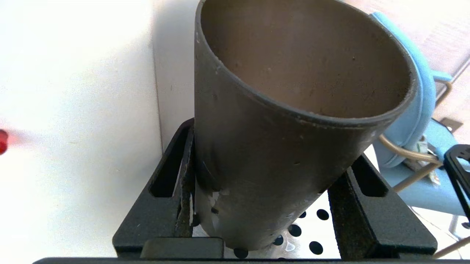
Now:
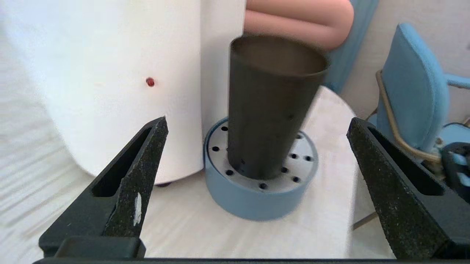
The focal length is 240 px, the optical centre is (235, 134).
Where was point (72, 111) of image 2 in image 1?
out of view
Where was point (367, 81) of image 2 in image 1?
hidden
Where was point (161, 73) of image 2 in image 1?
[41, 111]
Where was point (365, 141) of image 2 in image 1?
on the gripper
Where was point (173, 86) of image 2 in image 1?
[89, 138]
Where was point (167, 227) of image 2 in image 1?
out of view
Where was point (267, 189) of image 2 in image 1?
out of view
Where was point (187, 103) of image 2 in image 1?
[131, 165]
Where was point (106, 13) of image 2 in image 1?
out of view
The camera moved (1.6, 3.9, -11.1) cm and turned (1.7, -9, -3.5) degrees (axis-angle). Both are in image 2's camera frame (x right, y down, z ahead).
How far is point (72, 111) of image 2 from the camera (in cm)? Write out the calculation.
Match in image 1: out of view, so can't triangulate
Depth by eye: about 20.2 cm
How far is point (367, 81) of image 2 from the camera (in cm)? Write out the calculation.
Match in image 1: hidden, so can't triangulate
Depth by eye: about 113.7 cm
